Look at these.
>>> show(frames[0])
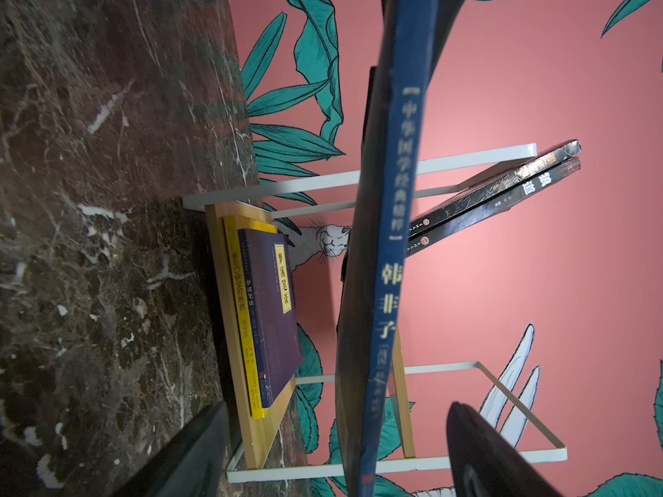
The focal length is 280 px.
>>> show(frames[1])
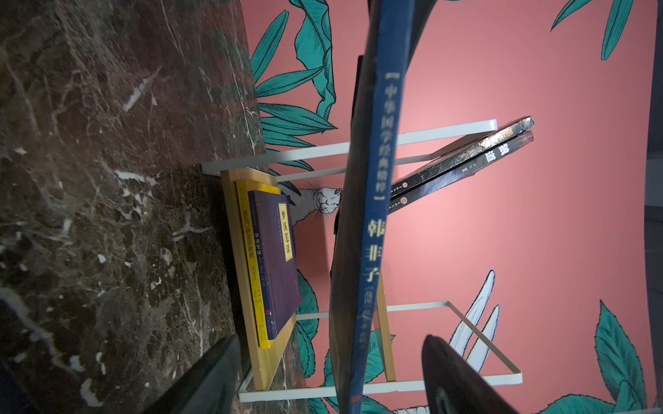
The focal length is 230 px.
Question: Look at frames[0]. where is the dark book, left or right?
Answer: right

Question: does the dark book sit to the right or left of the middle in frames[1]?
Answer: right

